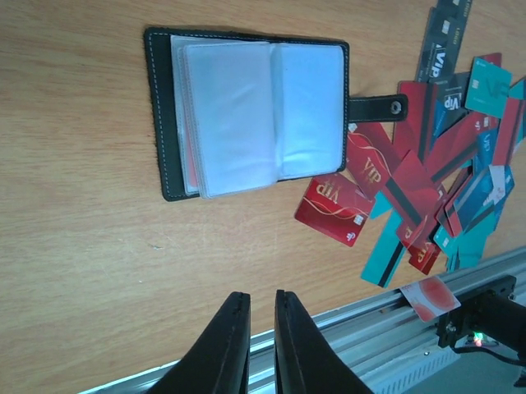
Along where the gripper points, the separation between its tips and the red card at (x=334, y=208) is 7.4 in.
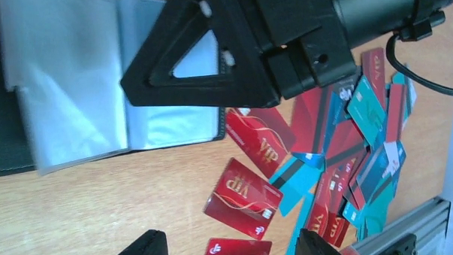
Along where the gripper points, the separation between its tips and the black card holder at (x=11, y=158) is 2.6 in.
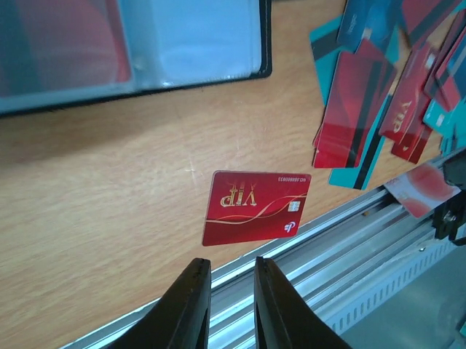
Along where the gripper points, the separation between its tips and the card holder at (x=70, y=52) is 2.1 in.
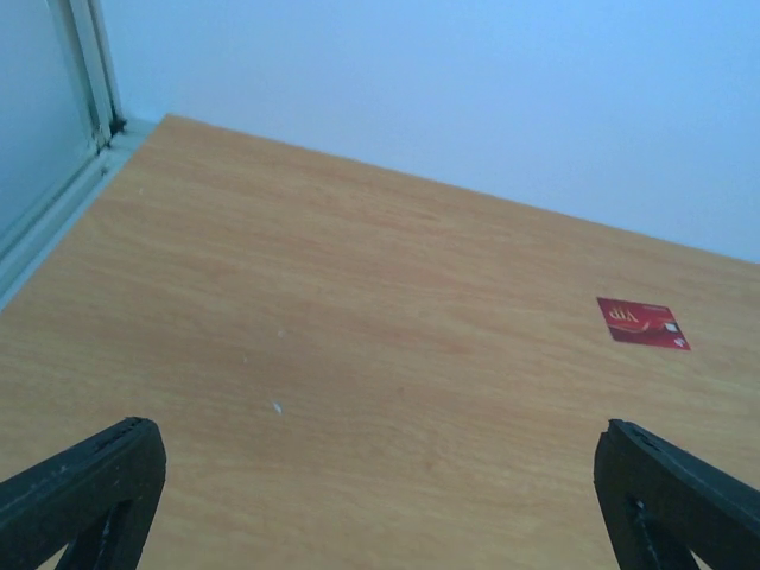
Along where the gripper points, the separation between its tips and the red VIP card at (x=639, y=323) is 12.6 in.
